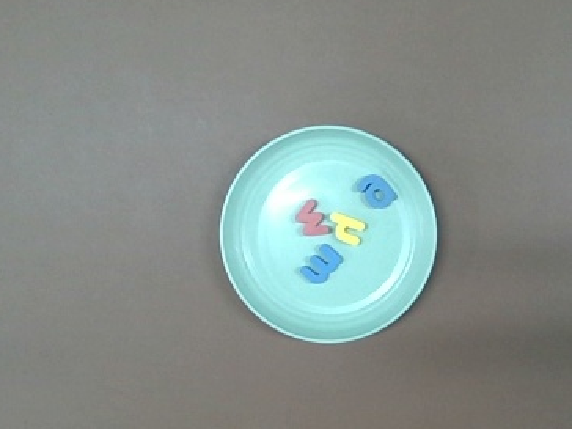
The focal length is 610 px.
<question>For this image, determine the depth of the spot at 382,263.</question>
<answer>Around 57.4 cm.</answer>
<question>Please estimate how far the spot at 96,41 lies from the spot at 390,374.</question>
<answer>Around 42.1 cm.</answer>
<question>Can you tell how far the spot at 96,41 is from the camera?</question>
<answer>Around 60.4 cm.</answer>
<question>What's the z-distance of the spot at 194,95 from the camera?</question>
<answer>Around 59.6 cm.</answer>
